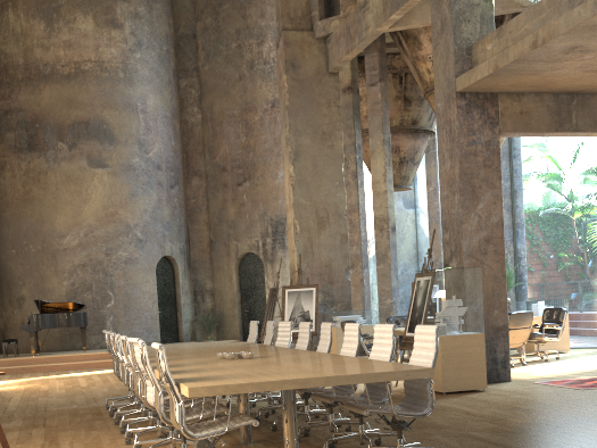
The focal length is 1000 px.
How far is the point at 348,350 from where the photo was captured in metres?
8.86

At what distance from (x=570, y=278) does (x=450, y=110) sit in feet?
89.1

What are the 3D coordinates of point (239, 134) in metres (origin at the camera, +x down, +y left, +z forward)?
(-2.30, 1.53, 27.09)

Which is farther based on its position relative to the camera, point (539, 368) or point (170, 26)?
point (170, 26)

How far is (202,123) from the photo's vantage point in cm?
2815

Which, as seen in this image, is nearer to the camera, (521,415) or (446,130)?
(521,415)

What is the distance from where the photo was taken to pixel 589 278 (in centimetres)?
3804

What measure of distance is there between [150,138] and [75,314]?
5232 mm

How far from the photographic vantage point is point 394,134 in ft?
73.2

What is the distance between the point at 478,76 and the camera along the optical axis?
498 inches

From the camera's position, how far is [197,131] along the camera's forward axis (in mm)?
28135

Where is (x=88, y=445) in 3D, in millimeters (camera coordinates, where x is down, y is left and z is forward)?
(2089, 1994, 9411)

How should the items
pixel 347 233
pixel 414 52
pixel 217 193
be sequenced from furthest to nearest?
pixel 217 193, pixel 347 233, pixel 414 52

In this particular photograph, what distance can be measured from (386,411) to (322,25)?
1422cm

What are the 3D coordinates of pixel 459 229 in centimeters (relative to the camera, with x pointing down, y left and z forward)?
(7, -214, 1326)

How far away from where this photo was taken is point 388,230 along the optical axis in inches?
762

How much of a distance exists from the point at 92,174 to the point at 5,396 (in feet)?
33.4

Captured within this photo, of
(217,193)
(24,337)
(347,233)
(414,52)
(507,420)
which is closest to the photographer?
(507,420)

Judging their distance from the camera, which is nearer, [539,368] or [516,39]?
[516,39]

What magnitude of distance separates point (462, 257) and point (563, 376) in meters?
2.22

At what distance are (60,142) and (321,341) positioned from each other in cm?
1693

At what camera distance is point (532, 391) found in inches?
461

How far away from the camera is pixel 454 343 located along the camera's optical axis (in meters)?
12.1
